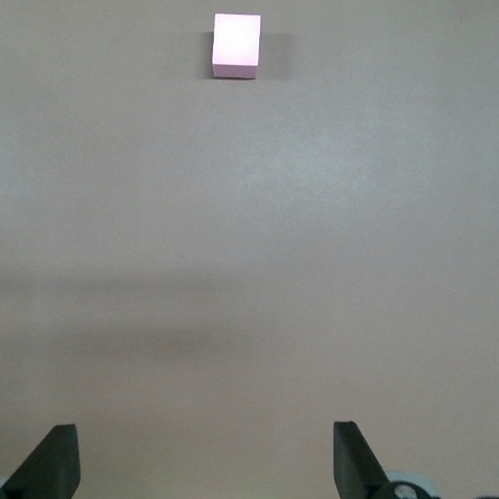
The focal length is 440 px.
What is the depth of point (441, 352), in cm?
66.9
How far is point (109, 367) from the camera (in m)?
0.681
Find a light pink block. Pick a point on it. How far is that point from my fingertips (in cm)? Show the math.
Where the fingertips would meet: at (207, 428), depth ≈ 16.4 cm
Light pink block: at (237, 33), depth ≈ 54.7 cm
Ahead = object depth - fingertip depth = 54.7 - 16.4 = 38.3 cm
Right of the fingertips ≈ 1.2 cm
Down from the fingertips ≈ -36.2 cm
Straight-line distance = sqrt(ahead^2 + right^2 + down^2) = sqrt(38.3^2 + 1.2^2 + (-36.2)^2) = 52.7 cm
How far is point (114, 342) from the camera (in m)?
0.675
